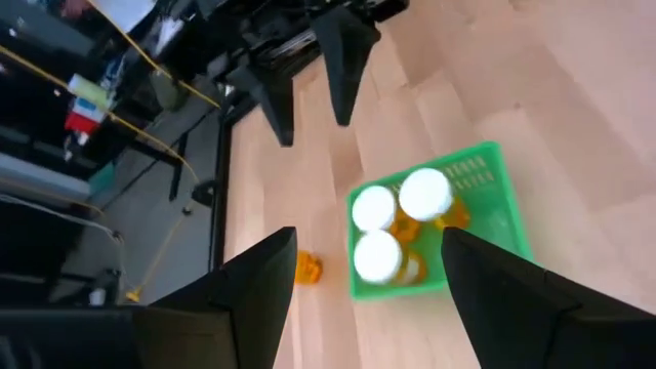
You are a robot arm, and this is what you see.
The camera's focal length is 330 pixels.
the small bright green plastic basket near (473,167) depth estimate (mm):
299
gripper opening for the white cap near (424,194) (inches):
1.7
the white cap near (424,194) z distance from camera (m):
0.281
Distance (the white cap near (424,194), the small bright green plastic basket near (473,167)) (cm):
5.8
